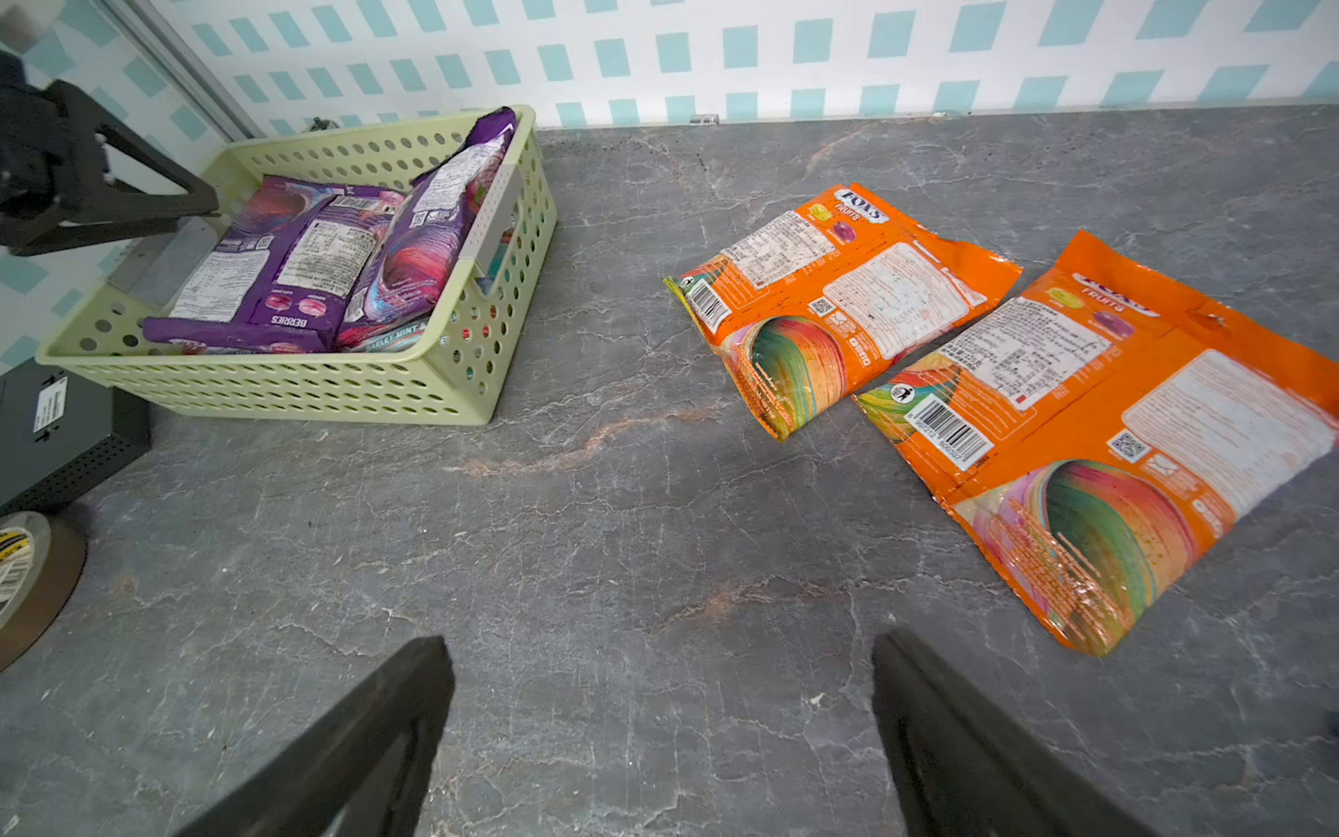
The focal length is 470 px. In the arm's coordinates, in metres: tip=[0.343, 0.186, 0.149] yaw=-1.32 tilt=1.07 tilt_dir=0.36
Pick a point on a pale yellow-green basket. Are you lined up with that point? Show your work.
Pale yellow-green basket: pixel (439, 381)
Where the gripper would land if lowered straight down: (718, 712)
Error right in the picture ≈ -0.138 m
Error up in the picture ≈ 0.141 m
Picture right, in the arm's axes = (cos(yaw), sin(yaw)) = (cos(-1.32), sin(-1.32)) = (0.248, -0.969)
Picture up, in the arm's axes = (-sin(yaw), cos(yaw)) = (0.969, 0.248)
Move = error right × picture right + error up × picture up = -0.138 × (0.248, -0.969) + 0.141 × (0.969, 0.248) = (0.102, 0.169) m
Target = tip + move = (0.343, 0.186) + (0.102, 0.169) = (0.445, 0.355) m
Distance to move = √(0.102² + 0.169²) = 0.197 m
Lined up (within 0.02 m)? 0.197 ≥ 0.02, so no
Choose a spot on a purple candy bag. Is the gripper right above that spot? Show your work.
Purple candy bag: pixel (402, 280)
Where the gripper would land if lowered straight down: (718, 712)
Error right in the picture ≈ -0.169 m
Error up in the picture ≈ 0.201 m
Picture right, in the arm's axes = (cos(yaw), sin(yaw)) = (cos(-1.32), sin(-1.32)) = (0.248, -0.969)
Picture up, in the arm's axes = (-sin(yaw), cos(yaw)) = (0.969, 0.248)
Move = error right × picture right + error up × picture up = -0.169 × (0.248, -0.969) + 0.201 × (0.969, 0.248) = (0.153, 0.214) m
Target = tip + move = (0.343, 0.186) + (0.153, 0.214) = (0.496, 0.400) m
Distance to move = √(0.153² + 0.214²) = 0.263 m
Lined up (within 0.02 m)? 0.263 ≥ 0.02, so no
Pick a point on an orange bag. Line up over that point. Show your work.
Orange bag: pixel (811, 306)
Where the gripper would land if lowered straight down: (718, 712)
Error right in the picture ≈ 0.071 m
Error up in the picture ≈ 0.197 m
Picture right, in the arm's axes = (cos(yaw), sin(yaw)) = (cos(-1.32), sin(-1.32)) = (0.248, -0.969)
Picture up, in the arm's axes = (-sin(yaw), cos(yaw)) = (0.969, 0.248)
Move = error right × picture right + error up × picture up = 0.071 × (0.248, -0.969) + 0.197 × (0.969, 0.248) = (0.209, -0.020) m
Target = tip + move = (0.343, 0.186) + (0.209, -0.020) = (0.552, 0.166) m
Distance to move = √(0.209² + (-0.020)²) = 0.210 m
Already lined up (within 0.02 m)? 0.210 ≥ 0.02, so no
